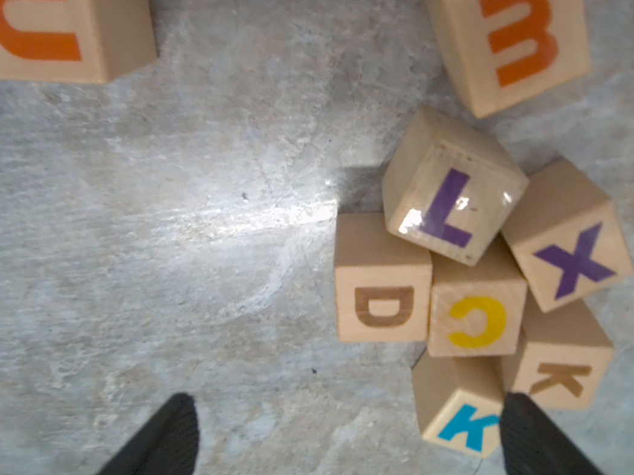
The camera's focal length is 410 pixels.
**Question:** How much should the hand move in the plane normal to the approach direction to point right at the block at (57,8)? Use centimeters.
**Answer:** Left 6.9 centimeters; up 8.0 centimeters

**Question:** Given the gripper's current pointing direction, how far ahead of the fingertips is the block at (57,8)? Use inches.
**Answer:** 1.4 inches

